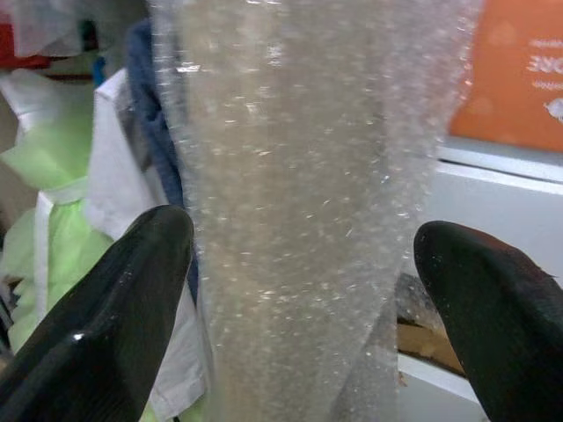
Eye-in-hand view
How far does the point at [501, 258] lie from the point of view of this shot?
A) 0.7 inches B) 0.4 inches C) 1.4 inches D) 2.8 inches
D
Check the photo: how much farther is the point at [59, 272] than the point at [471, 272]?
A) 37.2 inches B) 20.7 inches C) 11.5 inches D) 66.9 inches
B
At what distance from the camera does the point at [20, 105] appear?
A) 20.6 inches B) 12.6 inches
A
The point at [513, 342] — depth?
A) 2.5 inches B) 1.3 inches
A
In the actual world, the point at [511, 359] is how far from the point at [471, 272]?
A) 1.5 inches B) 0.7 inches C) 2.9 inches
B
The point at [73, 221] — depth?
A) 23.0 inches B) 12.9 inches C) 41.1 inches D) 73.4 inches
A
